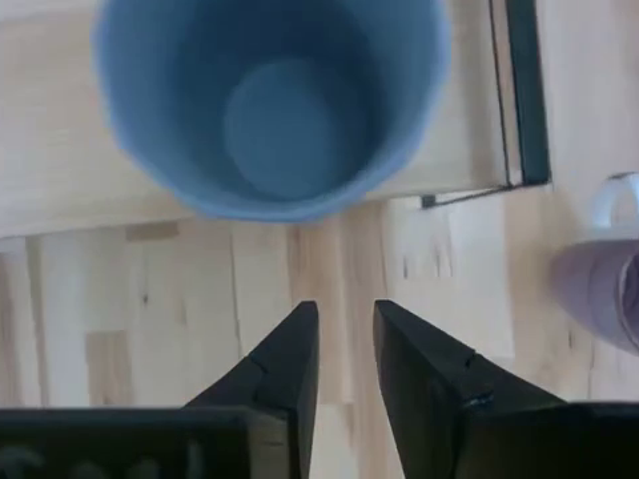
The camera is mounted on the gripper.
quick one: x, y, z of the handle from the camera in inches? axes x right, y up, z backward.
[8.1, 1.5, -10.4]
